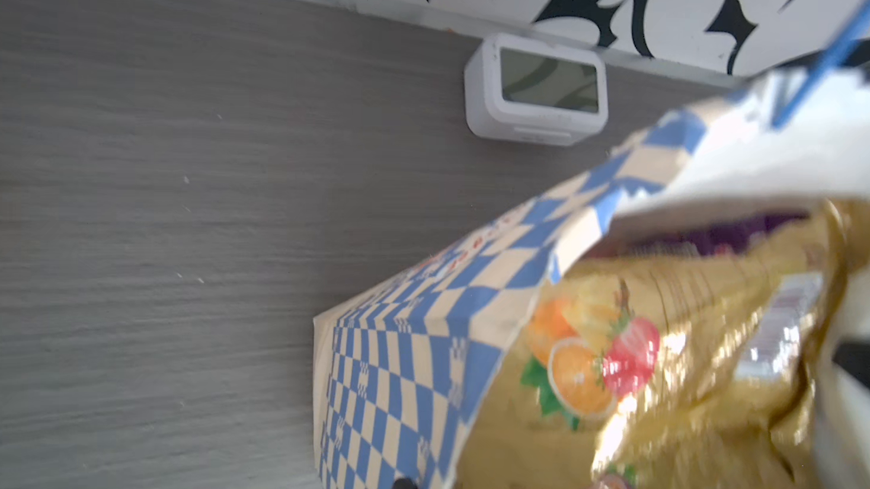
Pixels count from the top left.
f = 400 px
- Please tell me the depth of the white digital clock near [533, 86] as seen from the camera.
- 36.8 cm.
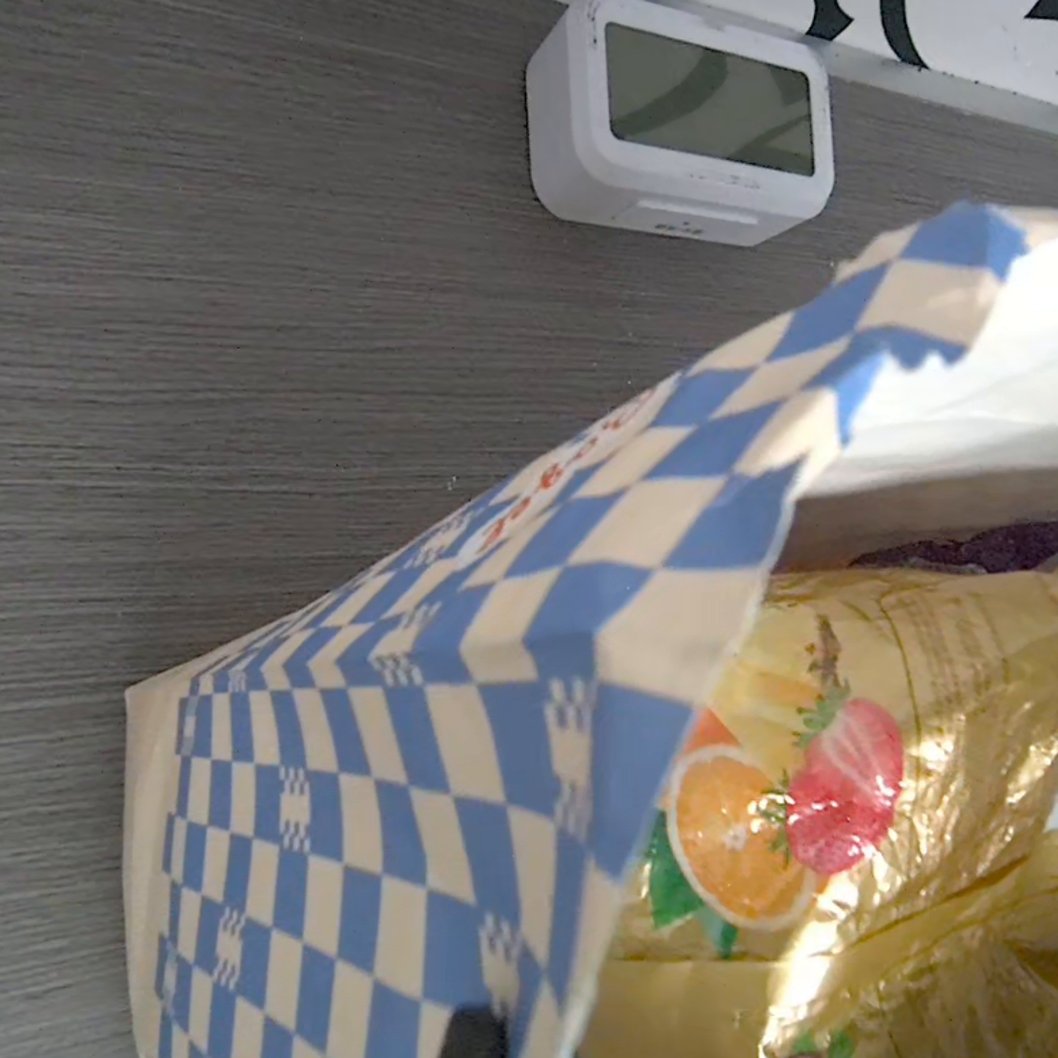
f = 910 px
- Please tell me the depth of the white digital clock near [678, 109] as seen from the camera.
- 38.4 cm.
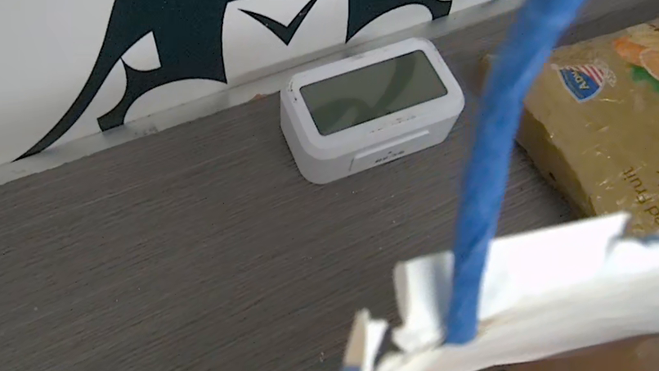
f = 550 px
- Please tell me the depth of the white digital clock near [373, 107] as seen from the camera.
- 42.3 cm.
